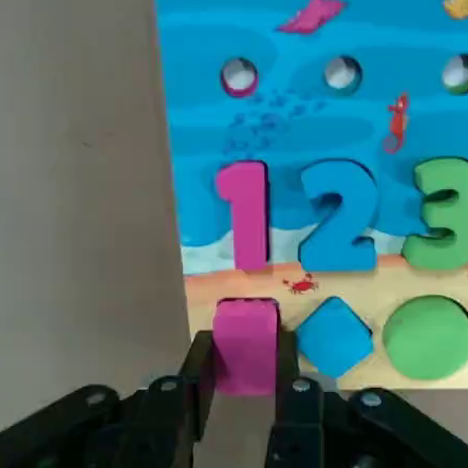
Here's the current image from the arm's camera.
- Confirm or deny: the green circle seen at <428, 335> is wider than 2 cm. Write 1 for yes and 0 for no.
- 1
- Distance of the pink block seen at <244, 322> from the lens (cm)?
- That's 14.2 cm.
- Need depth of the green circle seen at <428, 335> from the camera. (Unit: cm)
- It's roughly 15.0 cm from the lens.
